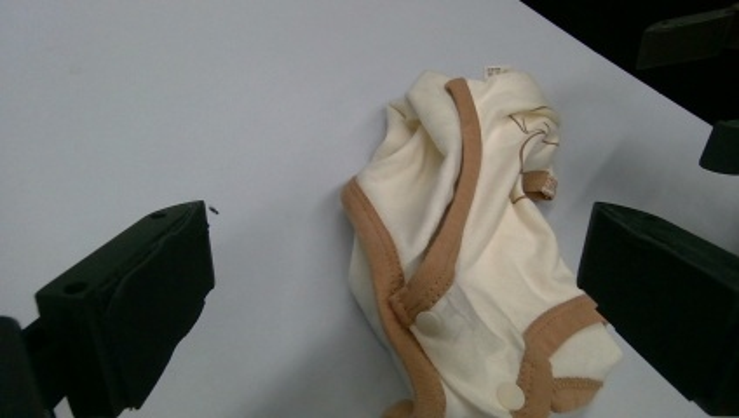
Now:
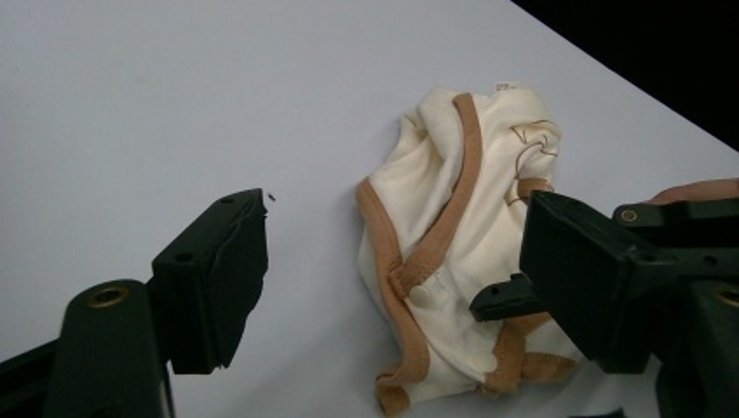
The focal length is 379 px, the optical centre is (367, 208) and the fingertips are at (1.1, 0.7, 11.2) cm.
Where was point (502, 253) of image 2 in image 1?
[513, 259]
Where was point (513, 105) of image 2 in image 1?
[510, 90]
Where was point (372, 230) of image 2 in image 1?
[364, 242]
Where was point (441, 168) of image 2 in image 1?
[442, 164]
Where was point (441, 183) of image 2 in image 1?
[444, 183]
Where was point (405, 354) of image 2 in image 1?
[415, 396]
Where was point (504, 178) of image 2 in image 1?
[508, 173]
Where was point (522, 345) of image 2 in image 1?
[548, 371]
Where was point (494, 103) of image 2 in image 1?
[489, 89]
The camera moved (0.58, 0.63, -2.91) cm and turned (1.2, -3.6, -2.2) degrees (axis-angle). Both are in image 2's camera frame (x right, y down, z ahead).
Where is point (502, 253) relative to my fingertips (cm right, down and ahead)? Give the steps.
In image 1: (513, 259)
Lens distortion: small
Corrected for the turn = (513, 259) rotated by (-1.2, 3.6, 2.2) degrees = (539, 275)
Parallax in x = 539 - 502 = 37 px
Pixels from centre = 539 - 367 = 172 px
Depth = (focal length * move right - pixels from centre * move ahead) / parallax = (379 * 0.58 - 172 * (-2.91)) / 37 = (219.82 - (-500.52)) / 37 = 720.34 / 37 = 19.5 cm
Right of the camera = (x - centre x) * depth / focal length = (502 - 367) * 19.5 / 379 = 6.9 cm
Down from the camera = (y - centre y) * depth / focal length = (253 - 208) * 19.5 / 379 = 2.3 cm
Offset = (right, down, depth) - fingertips = (6.9, 2.3, 19.5) - (1.1, 0.7, 11.2) = (5.8, 1.6, 8.3) cm
Between the fingers? no
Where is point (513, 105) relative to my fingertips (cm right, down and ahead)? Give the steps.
In image 1: (510, 90)
Lens distortion: small
Corrected for the turn = (510, 90) rotated by (-1.2, 3.6, 2.2) degrees = (541, 102)
Parallax in x = 541 - 513 = 28 px
Pixels from centre = 541 - 367 = 174 px
Depth = (focal length * move right - pixels from centre * move ahead) / parallax = (379 * 0.58 - 174 * (-2.91)) / 28 = (219.82 - (-506.34)) / 28 = 726.16 / 28 = 25.9 cm
Right of the camera = (x - centre x) * depth / focal length = (513 - 367) * 25.9 / 379 = 10.0 cm
Down from the camera = (y - centre y) * depth / focal length = (105 - 208) * 25.9 / 379 = -7.0 cm
Offset = (right, down, depth) - fingertips = (10.0, -7.0, 25.9) - (1.1, 0.7, 11.2) = (8.9, -7.7, 14.7) cm
Between the fingers? no
